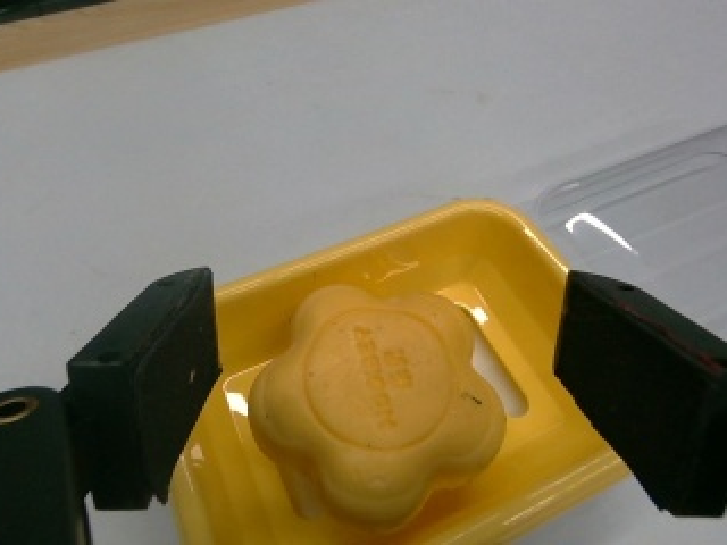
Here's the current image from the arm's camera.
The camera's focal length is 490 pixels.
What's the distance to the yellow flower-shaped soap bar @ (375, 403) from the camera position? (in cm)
11.8cm
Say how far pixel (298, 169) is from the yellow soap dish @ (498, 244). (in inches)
3.9in
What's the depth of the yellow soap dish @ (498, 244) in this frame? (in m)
0.170m
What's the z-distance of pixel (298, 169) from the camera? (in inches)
8.8in
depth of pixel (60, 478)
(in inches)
2.0in
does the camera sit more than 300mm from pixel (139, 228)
no
